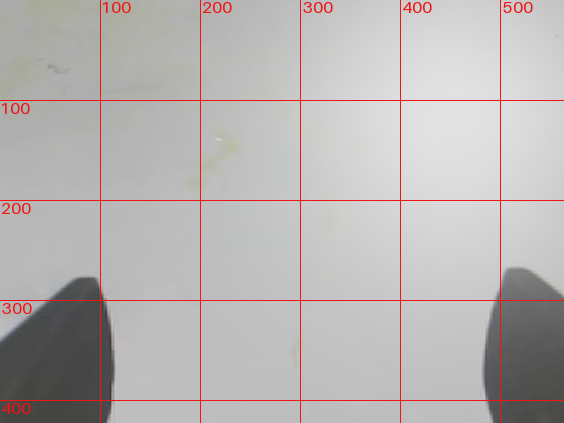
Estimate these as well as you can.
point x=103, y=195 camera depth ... 0.382 metres
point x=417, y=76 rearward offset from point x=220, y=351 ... 0.112 metres
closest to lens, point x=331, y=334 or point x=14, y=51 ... point x=331, y=334
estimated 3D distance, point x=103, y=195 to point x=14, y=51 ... 0.126 metres
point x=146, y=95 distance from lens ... 0.426 metres
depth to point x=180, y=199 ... 0.383 metres
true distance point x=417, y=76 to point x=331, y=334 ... 0.187 metres
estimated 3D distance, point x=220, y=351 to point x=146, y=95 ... 0.167 metres
